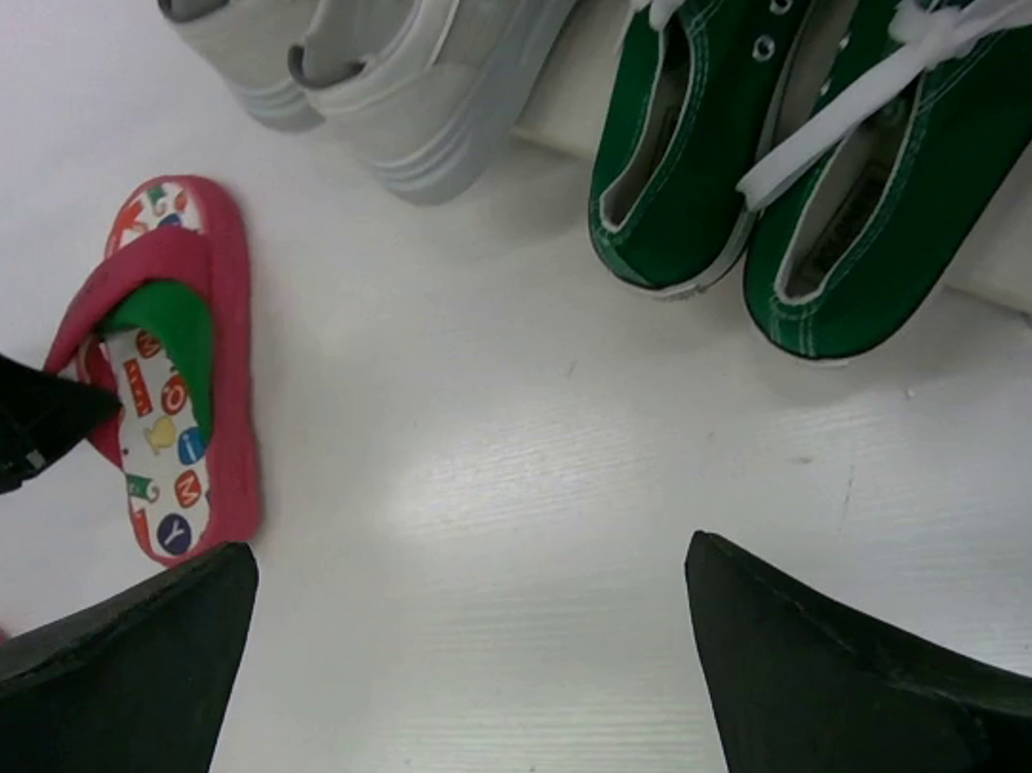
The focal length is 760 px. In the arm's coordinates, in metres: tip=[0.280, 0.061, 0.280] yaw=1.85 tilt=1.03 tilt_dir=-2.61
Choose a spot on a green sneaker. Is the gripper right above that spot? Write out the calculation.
Green sneaker: pixel (945, 79)
Going straight down, the gripper lands at: (680, 539)
Offset right in the image ≈ 0.110 m
Offset up in the image ≈ 0.146 m
Image right, in the arm's axes = (cos(yaw), sin(yaw)) = (cos(1.85), sin(1.85)) = (-0.276, 0.961)
Image up, in the arm's axes = (-sin(yaw), cos(yaw)) = (-0.961, -0.276)
Move = offset right × image right + offset up × image up = 0.110 × (-0.276, 0.961) + 0.146 × (-0.961, -0.276) = (-0.171, 0.065) m
Target = tip + move = (0.280, 0.061) + (-0.171, 0.065) = (0.109, 0.126) m
Distance to move = √((-0.171)² + 0.065²) = 0.183 m
Lined up (within 0.02 m)? 0.183 ≥ 0.02, so no
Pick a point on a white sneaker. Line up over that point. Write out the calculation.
White sneaker: pixel (421, 77)
Going straight down, the gripper lands at: (680, 539)
Offset right in the image ≈ -0.070 m
Offset up in the image ≈ 0.183 m
Image right, in the arm's axes = (cos(yaw), sin(yaw)) = (cos(1.85), sin(1.85)) = (-0.276, 0.961)
Image up, in the arm's axes = (-sin(yaw), cos(yaw)) = (-0.961, -0.276)
Move = offset right × image right + offset up × image up = -0.070 × (-0.276, 0.961) + 0.183 × (-0.961, -0.276) = (-0.157, -0.118) m
Target = tip + move = (0.280, 0.061) + (-0.157, -0.118) = (0.123, -0.057) m
Distance to move = √((-0.157)² + (-0.118)²) = 0.196 m
Lined up already (within 0.02 m)? 0.196 ≥ 0.02, so no
